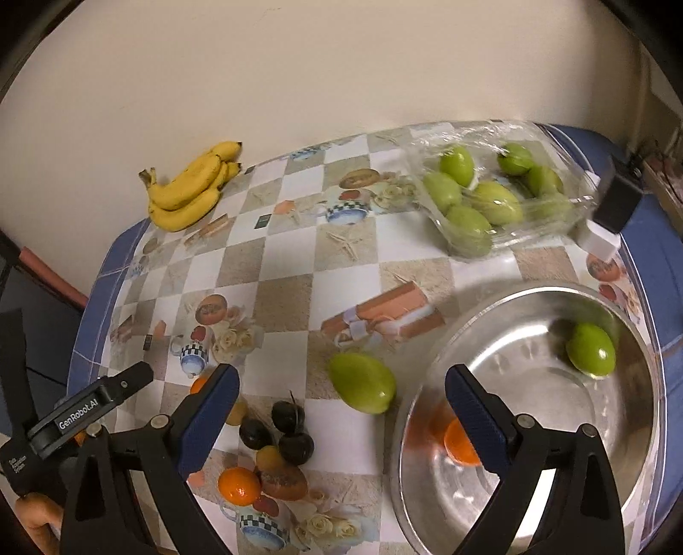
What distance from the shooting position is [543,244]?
0.659 feet

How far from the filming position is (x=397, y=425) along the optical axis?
0.150 meters

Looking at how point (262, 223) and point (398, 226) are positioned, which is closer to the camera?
point (398, 226)

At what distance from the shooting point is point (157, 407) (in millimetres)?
249

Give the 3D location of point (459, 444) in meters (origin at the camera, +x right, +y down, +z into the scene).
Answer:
(0.076, 0.096, 0.134)

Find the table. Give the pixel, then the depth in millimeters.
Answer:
(290, 299), 259 millimeters

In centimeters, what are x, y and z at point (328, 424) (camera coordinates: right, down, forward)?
(-1.0, 10.5, 19.3)

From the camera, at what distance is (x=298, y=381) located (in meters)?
0.217

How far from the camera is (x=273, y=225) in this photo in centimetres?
31.7

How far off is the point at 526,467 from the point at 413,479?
12.0 cm

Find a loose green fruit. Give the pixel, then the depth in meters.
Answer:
(363, 382), 0.168 meters

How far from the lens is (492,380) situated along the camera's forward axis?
16.8 centimetres

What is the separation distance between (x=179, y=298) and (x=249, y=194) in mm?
193

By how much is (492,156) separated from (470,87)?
152 millimetres

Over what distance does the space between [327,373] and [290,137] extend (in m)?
0.377

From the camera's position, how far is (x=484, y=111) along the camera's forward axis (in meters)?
0.296

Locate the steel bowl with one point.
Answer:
(640, 341)

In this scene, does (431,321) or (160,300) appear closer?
(431,321)

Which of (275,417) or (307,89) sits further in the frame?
(307,89)

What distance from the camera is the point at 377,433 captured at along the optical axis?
0.587 ft
